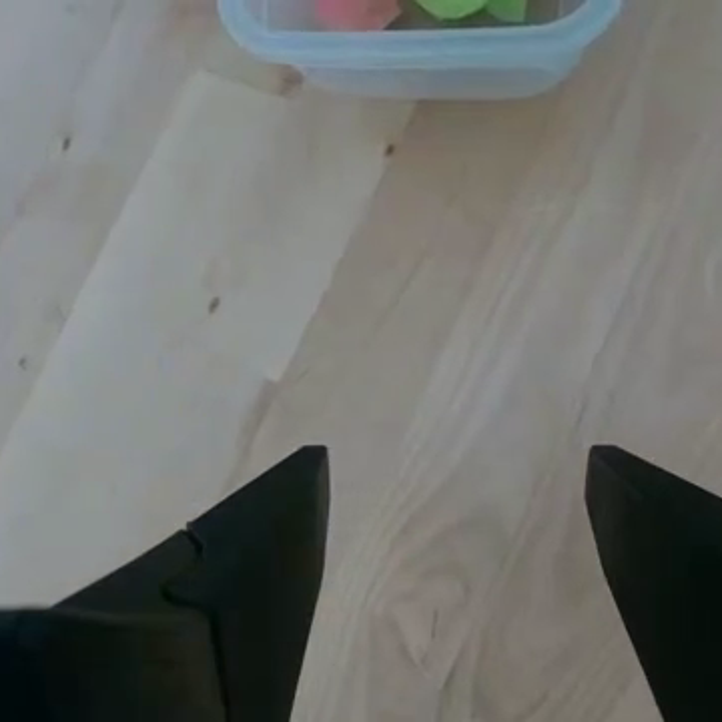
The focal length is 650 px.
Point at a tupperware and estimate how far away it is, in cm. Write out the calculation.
Location: (420, 49)
Opposite edges: (245, 50), (586, 50)
Apparent size = 586 − 245 = 341 px
Actual size ≈ 9.8 cm
Distance from the camera = focal length × actual size ÷ apparent size = 650 × 9.8 ÷ 341 = 18.7 cm
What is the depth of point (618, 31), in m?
0.22
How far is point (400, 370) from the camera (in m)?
0.22
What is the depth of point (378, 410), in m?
0.22
